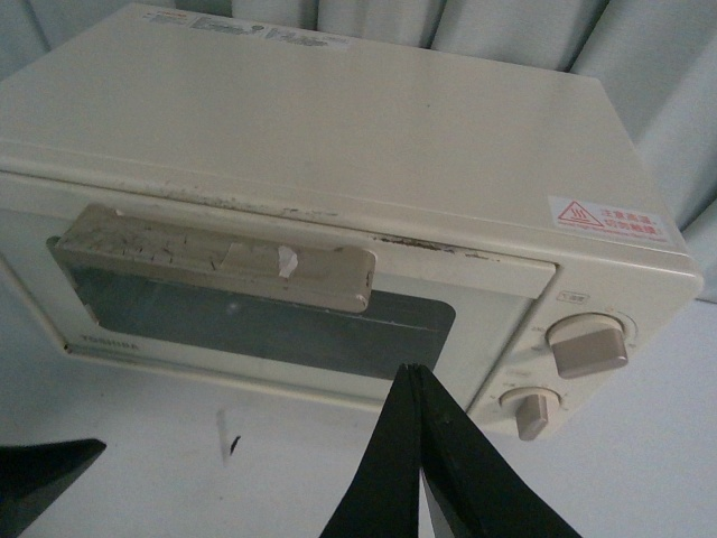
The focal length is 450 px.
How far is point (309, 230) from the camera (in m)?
0.20
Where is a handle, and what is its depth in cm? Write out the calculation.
Position in the image: (214, 263)
Edge pixels: (62, 235), (372, 281)
Size in pixels = sqrt((372 - 62)^2 + (281 - 235)^2) = 313 px
True size ≈ 13.5 cm
Distance from the camera = focal length * true size / size in pixels = 450 * 13.5 / 313 = 19.4 cm
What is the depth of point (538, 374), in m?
0.26
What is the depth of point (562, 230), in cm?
19.9
